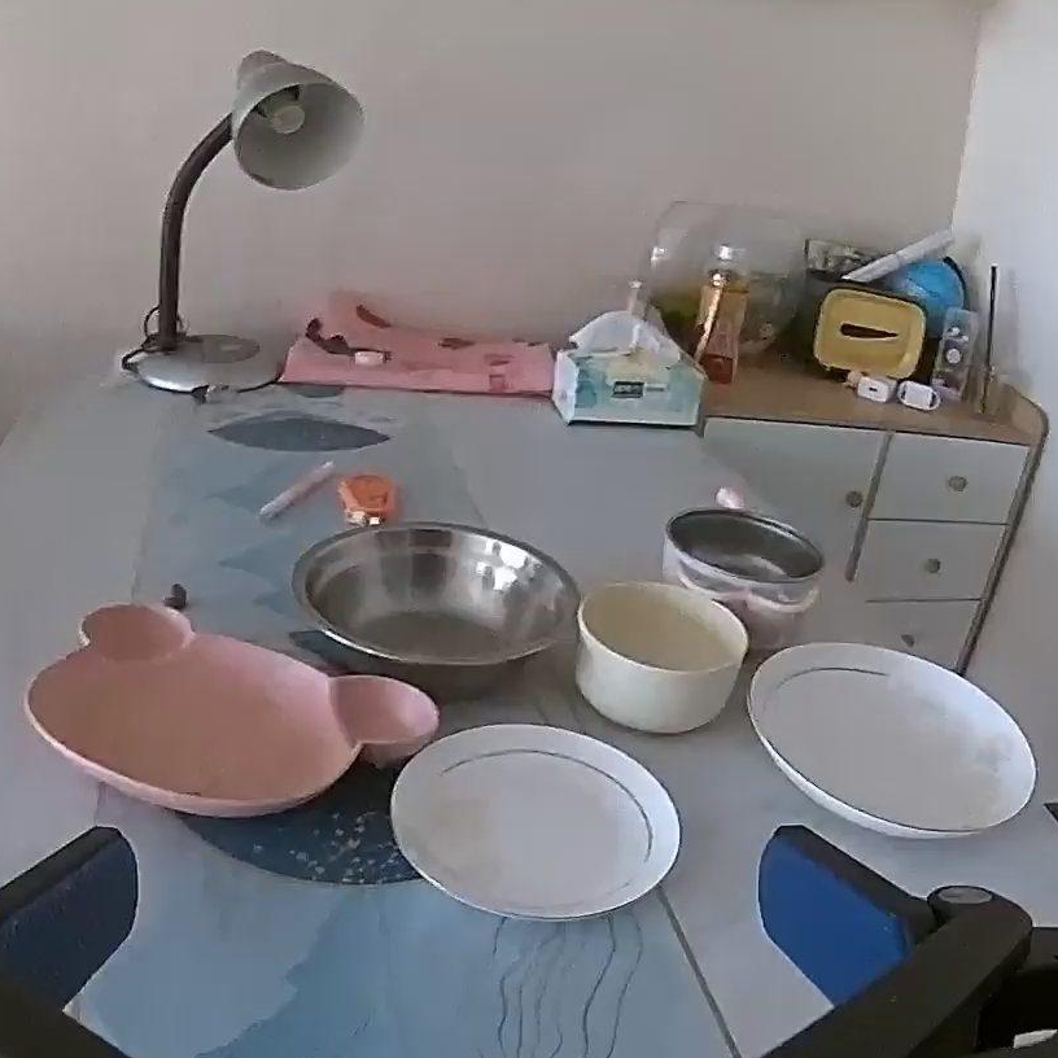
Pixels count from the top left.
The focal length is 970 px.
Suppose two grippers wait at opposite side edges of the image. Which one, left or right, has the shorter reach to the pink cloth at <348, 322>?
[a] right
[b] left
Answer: b
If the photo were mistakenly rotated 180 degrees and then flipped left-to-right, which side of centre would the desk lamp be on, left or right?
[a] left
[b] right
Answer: a
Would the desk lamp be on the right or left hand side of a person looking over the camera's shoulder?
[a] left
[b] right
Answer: a
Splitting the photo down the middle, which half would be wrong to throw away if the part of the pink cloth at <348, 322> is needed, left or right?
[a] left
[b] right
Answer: a
